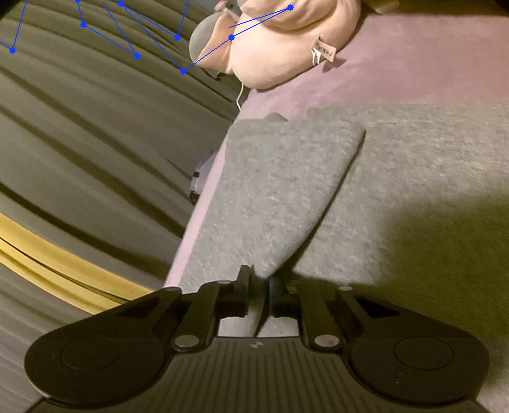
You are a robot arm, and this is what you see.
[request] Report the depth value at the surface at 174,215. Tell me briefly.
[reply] 1.035 m, roughly.
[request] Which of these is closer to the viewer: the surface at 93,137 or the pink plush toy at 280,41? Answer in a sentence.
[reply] The pink plush toy at 280,41 is closer.
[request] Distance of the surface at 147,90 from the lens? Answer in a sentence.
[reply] I'd say 0.903 m.
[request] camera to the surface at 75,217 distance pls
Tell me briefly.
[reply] 0.783 m or so.
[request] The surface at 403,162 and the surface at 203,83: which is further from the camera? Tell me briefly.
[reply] Probably the surface at 203,83.
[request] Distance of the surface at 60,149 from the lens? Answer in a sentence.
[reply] That's 0.724 m.
